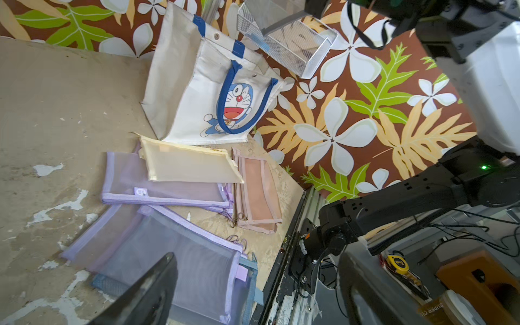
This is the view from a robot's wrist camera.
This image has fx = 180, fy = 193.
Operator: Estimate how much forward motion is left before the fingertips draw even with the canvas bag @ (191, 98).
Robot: The canvas bag @ (191, 98): 33.9 cm.
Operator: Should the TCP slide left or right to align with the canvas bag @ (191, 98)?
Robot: For the canvas bag @ (191, 98), it's left.
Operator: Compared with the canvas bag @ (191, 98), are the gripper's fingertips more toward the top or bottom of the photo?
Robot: The gripper's fingertips are nearer the bottom of the photo than the canvas bag @ (191, 98).
